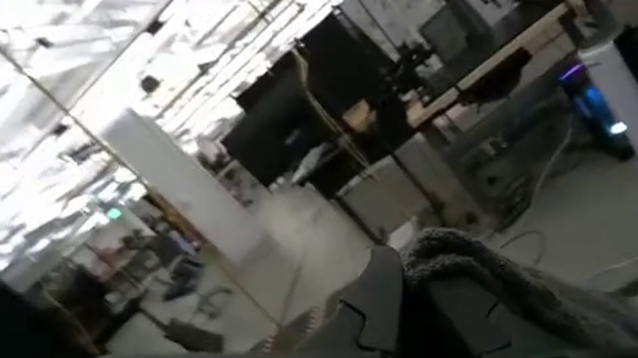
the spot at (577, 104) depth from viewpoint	2.33 meters
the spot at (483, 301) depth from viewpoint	0.07 meters
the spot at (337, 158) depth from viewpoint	2.75 meters
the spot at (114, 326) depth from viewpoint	4.13 meters
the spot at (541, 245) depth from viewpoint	2.16 meters
